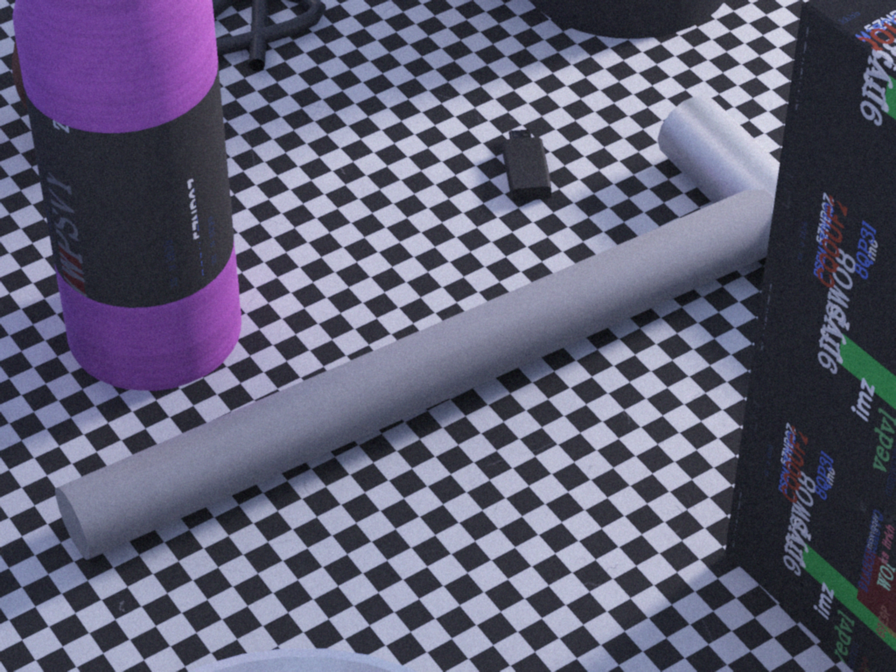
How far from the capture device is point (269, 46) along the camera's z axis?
2.959 feet

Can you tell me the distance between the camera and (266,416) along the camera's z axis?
0.735 metres

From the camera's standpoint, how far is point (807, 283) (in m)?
0.624

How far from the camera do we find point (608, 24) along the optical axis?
0.901 metres

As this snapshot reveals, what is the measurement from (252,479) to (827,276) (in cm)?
21.1

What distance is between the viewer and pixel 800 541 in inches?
27.08

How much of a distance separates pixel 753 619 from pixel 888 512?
84mm

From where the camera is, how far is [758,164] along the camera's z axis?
816mm

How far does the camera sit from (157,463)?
721 millimetres

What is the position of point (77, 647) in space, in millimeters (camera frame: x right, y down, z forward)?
(-113, 95, 704)

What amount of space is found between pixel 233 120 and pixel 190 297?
13.8cm

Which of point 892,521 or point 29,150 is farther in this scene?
point 29,150

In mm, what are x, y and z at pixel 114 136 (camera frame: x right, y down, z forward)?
(-100, -60, 694)

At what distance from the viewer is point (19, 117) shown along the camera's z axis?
2.864 ft

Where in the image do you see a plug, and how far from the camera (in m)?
[526, 166], 0.844 m

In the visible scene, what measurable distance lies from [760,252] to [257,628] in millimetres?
226

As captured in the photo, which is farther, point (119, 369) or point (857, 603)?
point (119, 369)
